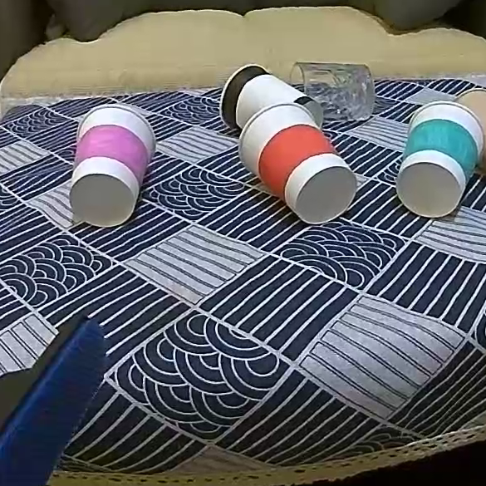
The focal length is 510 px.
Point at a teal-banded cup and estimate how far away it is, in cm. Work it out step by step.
Location: (442, 151)
Endpoints: (404, 151), (476, 168)
Size in the image = √((476 - 404)² + (168 - 151)²) = 74 px
Physical size ≈ 6.2 cm
Distance = focal length · physical size / size in the image = 510 · 6.2 / 74 = 42.7 cm
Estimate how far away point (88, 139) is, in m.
0.39
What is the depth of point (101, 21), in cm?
107.6
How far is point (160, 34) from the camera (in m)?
1.08
